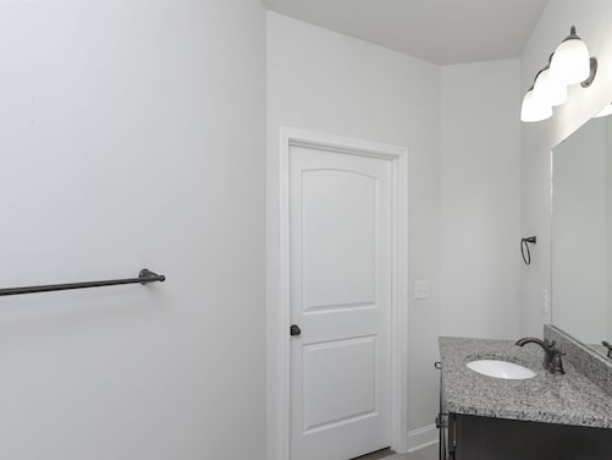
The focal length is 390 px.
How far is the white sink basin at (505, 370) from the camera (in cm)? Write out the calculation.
Opposite edges: (466, 364), (536, 375)
Physical size: about 32.5 cm
Size in the image = sqrt((536 - 466)^2 + (375 - 364)^2) = 71 px
Distance from the camera = focal length * physical size / size in the image = 390 * 32.5 / 71 = 178.5 cm
